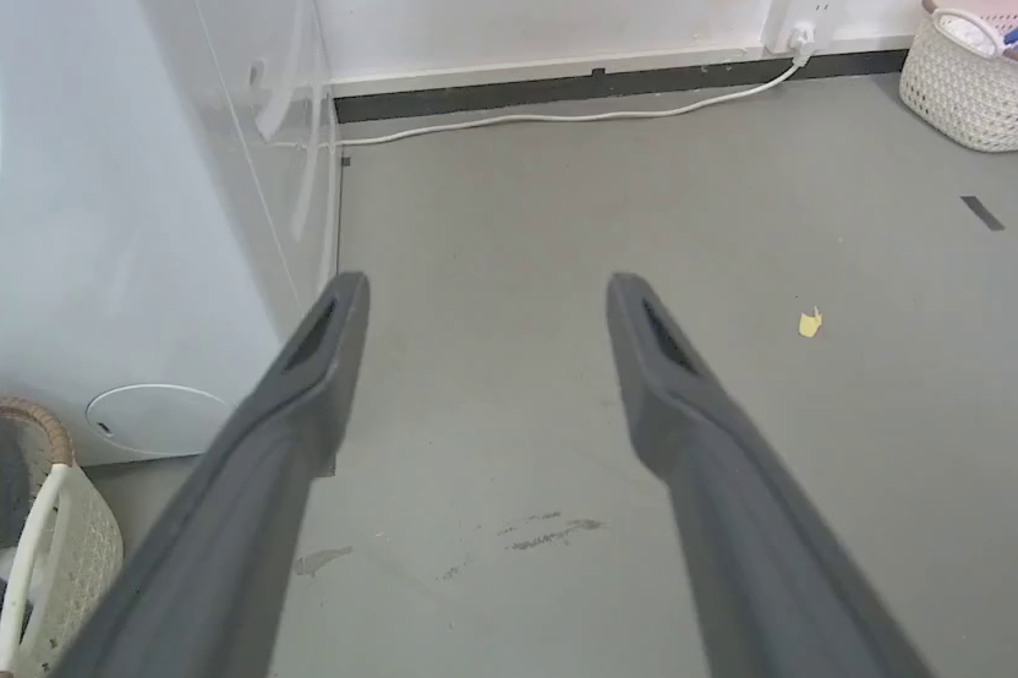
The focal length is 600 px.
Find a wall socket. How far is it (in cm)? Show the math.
Position in the image: (808, 3)
Edges: (767, 17), (841, 17)
Apparent size = 841 - 767 = 74 px
True size ~ 10.7 cm
Depth = focal length * true size / apparent size = 600 * 10.7 / 74 = 86.8 cm
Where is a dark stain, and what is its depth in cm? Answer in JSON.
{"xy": [579, 523], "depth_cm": 50.1}
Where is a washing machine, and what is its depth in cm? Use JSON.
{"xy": [14, 122], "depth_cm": 27.4}
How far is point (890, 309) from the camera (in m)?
0.64
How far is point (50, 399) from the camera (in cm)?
42.7
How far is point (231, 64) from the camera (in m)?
0.35
